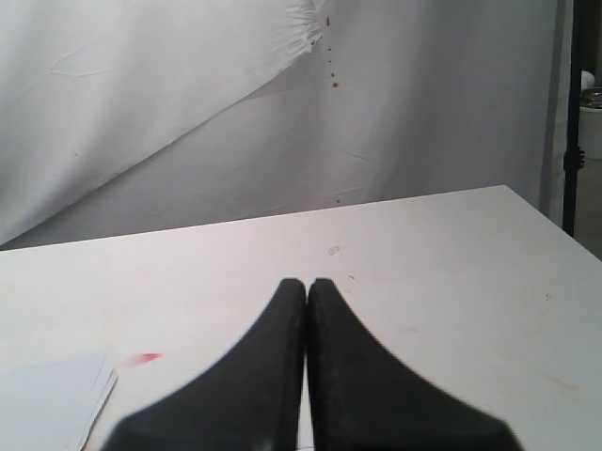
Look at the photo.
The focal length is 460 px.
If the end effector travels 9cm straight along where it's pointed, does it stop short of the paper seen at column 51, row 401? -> yes
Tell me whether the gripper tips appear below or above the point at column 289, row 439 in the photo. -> above
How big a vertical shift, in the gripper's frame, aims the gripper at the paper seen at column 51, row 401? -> down 22.2cm
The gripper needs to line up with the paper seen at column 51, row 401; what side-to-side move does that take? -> left 21.1cm
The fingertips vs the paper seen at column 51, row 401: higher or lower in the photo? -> higher
